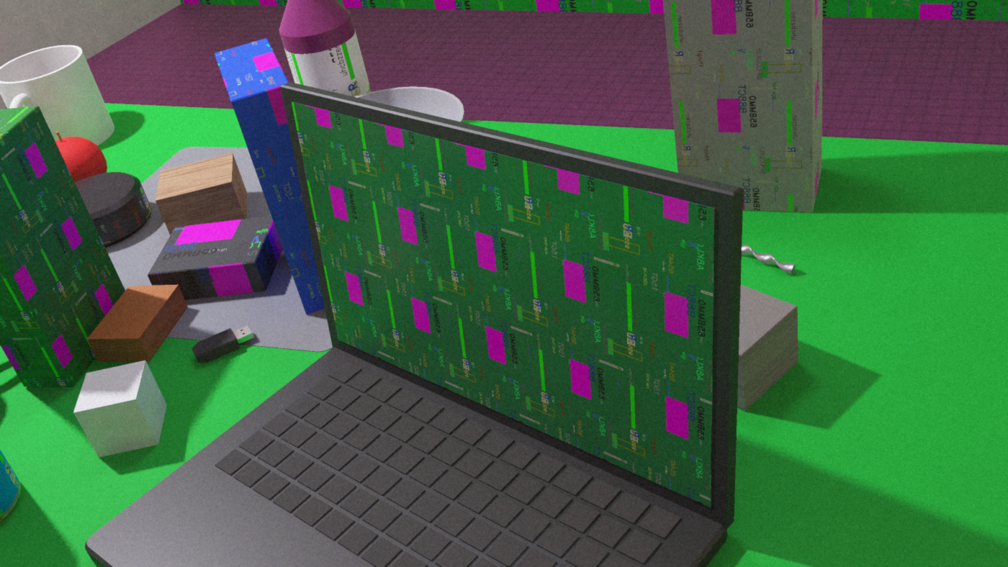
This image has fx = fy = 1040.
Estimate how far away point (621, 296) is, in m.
0.510
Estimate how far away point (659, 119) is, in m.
2.672
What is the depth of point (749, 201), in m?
0.781
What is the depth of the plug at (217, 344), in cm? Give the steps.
Real size ≈ 4.2 cm
Edge pixels: (195, 355), (250, 331)
Size in the image = √((250 − 195)² + (355 − 331)²) = 60 px
Depth = focal length × real size ÷ size in the image = 1040 × 4.2 ÷ 60 = 72.8 cm
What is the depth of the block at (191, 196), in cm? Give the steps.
Real size ≈ 7.5 cm
Edge pixels: (157, 205), (243, 184)
Size in the image = √((243 − 157)² + (205 − 184)²) = 89 px
Depth = focal length × real size ÷ size in the image = 1040 × 7.5 ÷ 89 = 87.6 cm
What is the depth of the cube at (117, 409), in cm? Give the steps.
Real size ≈ 5.7 cm
Edge pixels: (77, 418), (163, 399)
Size in the image = √((163 − 77)² + (418 − 399)²) = 88 px
Depth = focal length × real size ÷ size in the image = 1040 × 5.7 ÷ 88 = 67.4 cm
